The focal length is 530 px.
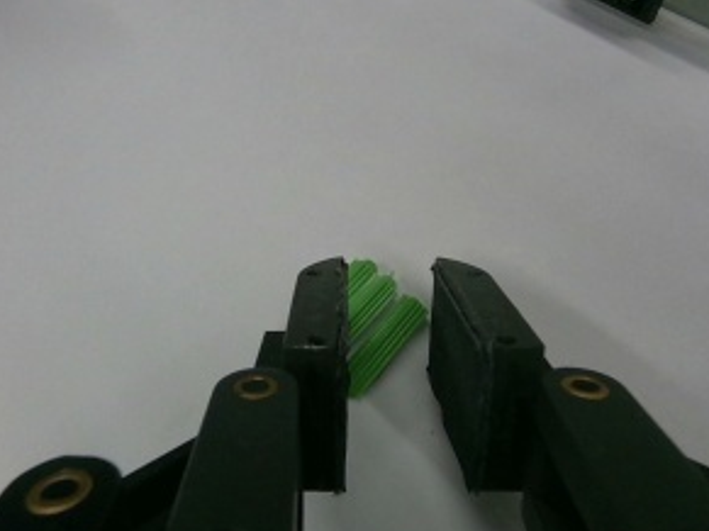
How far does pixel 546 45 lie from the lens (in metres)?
0.146

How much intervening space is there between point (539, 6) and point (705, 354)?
10.7 cm

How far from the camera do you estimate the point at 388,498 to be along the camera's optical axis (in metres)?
0.100

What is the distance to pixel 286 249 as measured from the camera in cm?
13.0

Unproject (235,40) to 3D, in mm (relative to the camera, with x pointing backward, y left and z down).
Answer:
(-172, 39, -73)

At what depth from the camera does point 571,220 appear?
120mm

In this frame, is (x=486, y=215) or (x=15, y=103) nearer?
(x=486, y=215)

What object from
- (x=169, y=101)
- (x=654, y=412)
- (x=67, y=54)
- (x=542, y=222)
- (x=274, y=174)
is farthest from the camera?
(x=67, y=54)

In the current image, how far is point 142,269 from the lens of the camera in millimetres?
136

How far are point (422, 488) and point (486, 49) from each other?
11.7 cm

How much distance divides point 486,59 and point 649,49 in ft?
0.135

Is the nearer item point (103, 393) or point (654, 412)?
point (654, 412)

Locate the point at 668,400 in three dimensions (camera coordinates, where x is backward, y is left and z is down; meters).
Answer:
(-0.099, -0.058, 0.025)

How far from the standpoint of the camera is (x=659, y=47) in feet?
0.455

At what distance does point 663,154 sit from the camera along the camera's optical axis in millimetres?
123

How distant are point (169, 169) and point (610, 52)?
12.4 cm

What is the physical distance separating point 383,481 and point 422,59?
113 mm

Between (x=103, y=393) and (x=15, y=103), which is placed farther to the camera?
(x=15, y=103)

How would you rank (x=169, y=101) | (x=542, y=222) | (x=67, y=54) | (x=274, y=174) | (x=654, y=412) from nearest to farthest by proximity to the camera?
(x=654, y=412), (x=542, y=222), (x=274, y=174), (x=169, y=101), (x=67, y=54)

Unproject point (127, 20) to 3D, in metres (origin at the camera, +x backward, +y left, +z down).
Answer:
(-0.188, 0.081, -0.088)

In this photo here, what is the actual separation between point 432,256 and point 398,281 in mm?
11

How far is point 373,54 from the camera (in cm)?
15.7

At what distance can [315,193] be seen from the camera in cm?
13.7
